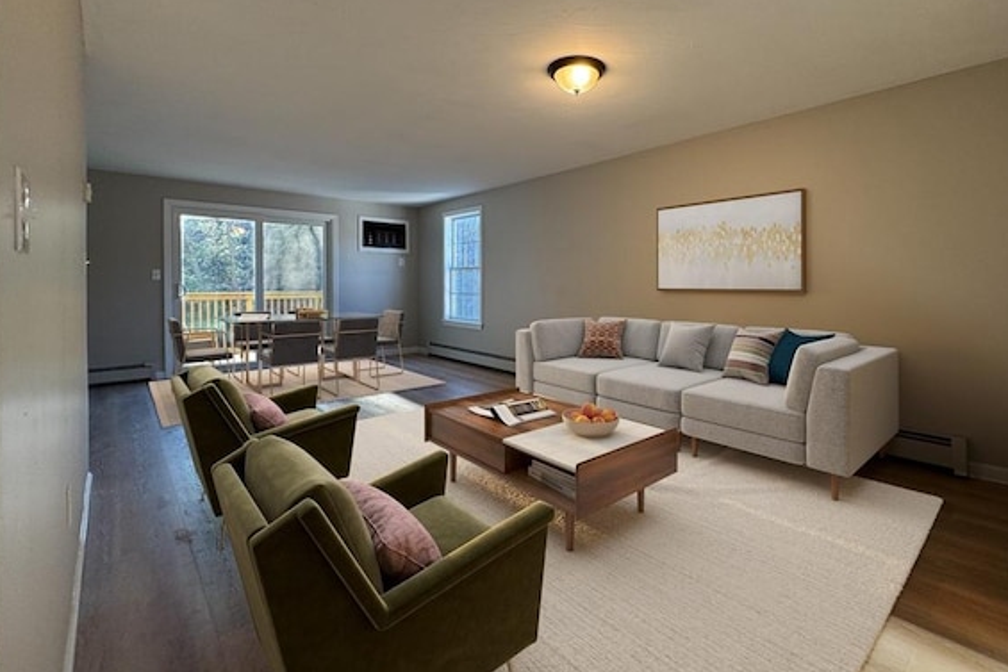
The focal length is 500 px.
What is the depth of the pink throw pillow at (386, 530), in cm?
123.1
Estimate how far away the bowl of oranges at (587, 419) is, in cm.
255.5
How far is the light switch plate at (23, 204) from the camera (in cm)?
91.8
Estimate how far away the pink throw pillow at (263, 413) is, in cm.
225.0
